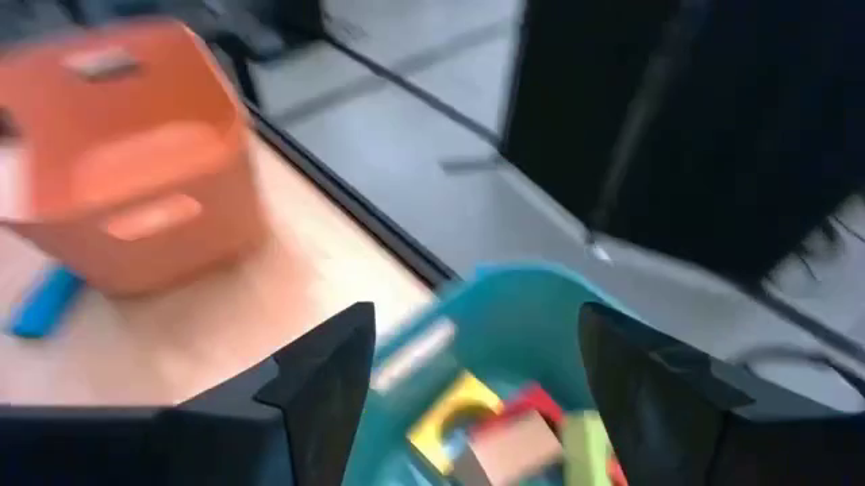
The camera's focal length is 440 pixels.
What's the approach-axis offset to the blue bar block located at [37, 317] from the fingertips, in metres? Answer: 0.209 m.
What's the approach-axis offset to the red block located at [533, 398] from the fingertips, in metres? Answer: 0.142 m.
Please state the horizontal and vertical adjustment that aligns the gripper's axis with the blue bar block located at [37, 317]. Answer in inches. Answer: 13.1 in left and 4.8 in down.
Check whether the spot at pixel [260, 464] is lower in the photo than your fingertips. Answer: Yes.
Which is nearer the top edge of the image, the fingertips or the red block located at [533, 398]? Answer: The fingertips.
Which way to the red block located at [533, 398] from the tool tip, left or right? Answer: Right.
